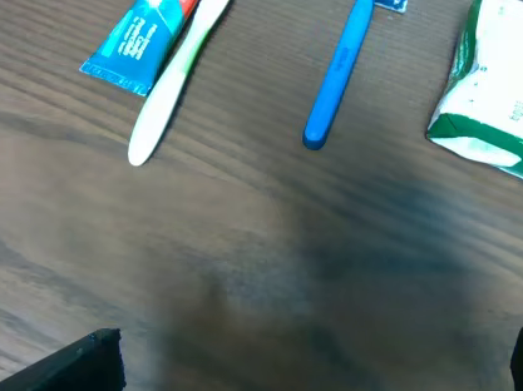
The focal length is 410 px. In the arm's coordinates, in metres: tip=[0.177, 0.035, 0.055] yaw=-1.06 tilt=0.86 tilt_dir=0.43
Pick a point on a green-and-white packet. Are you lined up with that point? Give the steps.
Green-and-white packet: pixel (506, 92)
Going straight down, the gripper lands at: (287, 362)
Offset right in the image ≈ 0.091 m
Offset up in the image ≈ 0.111 m
Image right, in the arm's axes = (cos(yaw), sin(yaw)) = (cos(-1.06), sin(-1.06)) = (0.489, -0.872)
Image up, in the arm's axes = (-sin(yaw), cos(yaw)) = (0.872, 0.489)
Move = offset right × image right + offset up × image up = 0.091 × (0.489, -0.872) + 0.111 × (0.872, 0.489) = (0.141, -0.025) m
Goal = tip + move = (0.177, 0.035) + (0.141, -0.025) = (0.318, 0.010) m
Distance to move = √(0.141² + (-0.025)²) = 0.143 m
Lined up (within 0.02 m)? 0.143 ≥ 0.02, so no
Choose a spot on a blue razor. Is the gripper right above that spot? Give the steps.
Blue razor: pixel (349, 68)
Going straight down, the gripper lands at: (287, 362)
Offset right in the image ≈ 0.025 m
Offset up in the image ≈ 0.139 m
Image right, in the arm's axes = (cos(yaw), sin(yaw)) = (cos(-1.06), sin(-1.06)) = (0.489, -0.872)
Image up, in the arm's axes = (-sin(yaw), cos(yaw)) = (0.872, 0.489)
Move = offset right × image right + offset up × image up = 0.025 × (0.489, -0.872) + 0.139 × (0.872, 0.489) = (0.133, 0.046) m
Goal = tip + move = (0.177, 0.035) + (0.133, 0.046) = (0.310, 0.081) m
Distance to move = √(0.133² + 0.046²) = 0.141 m
Lined up (within 0.02 m)? 0.141 ≥ 0.02, so no
